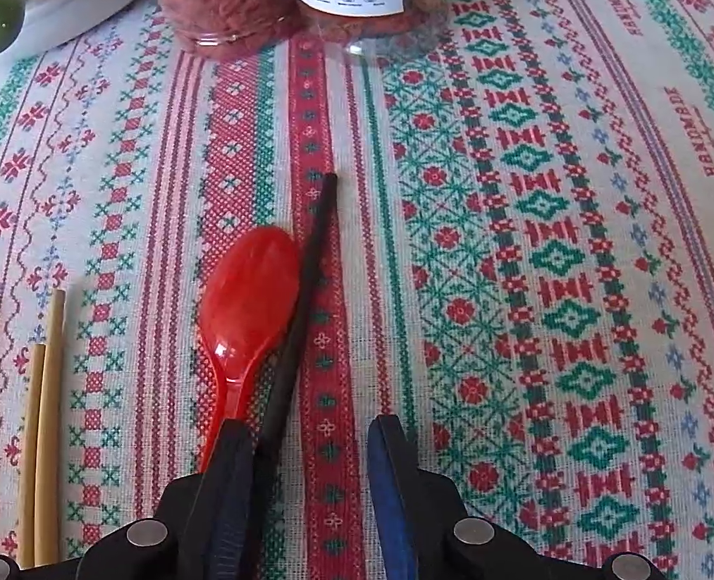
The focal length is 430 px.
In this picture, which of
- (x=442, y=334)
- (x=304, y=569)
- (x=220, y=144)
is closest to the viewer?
(x=304, y=569)

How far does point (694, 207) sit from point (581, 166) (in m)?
0.042

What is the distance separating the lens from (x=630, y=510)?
108 mm

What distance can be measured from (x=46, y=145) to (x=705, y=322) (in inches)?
9.70

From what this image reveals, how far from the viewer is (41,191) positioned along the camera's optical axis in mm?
169

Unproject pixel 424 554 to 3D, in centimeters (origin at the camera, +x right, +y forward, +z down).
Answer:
(1.2, 7.6, 4.3)

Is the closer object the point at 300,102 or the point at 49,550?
the point at 49,550

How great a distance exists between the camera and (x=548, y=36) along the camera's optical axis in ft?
0.582

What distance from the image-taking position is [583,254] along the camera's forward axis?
13.9cm

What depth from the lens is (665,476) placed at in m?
0.110

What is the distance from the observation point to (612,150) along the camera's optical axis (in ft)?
0.501

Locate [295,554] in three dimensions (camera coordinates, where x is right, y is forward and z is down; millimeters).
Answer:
(-14, 113, 65)

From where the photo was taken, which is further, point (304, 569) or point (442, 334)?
point (442, 334)

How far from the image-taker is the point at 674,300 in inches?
5.10

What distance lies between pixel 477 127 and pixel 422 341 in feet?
0.248

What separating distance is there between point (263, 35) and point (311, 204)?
8.1cm

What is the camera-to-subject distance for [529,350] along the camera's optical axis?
0.130 meters
